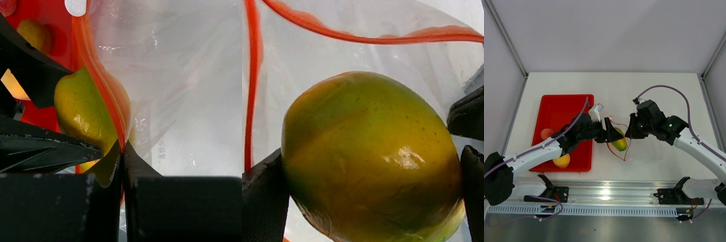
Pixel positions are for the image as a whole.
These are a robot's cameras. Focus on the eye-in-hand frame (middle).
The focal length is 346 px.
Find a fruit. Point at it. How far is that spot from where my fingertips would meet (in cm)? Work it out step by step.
Where the fingertips would meet: pixel (375, 148), depth: about 14.9 cm
Fruit: pixel (372, 162), depth: about 10.7 cm
Ahead = object depth - fingertip depth = 10.7 - 14.9 = -4.2 cm
Right of the fingertips: about -0.1 cm
Down from the fingertips: about 0.0 cm
Total distance = sqrt(ahead^2 + right^2 + down^2) = sqrt((-4.2)^2 + (-0.1)^2 + 0.0^2) = 4.2 cm
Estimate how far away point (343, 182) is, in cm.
10.8
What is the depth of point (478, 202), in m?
0.120
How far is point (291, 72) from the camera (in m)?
0.317
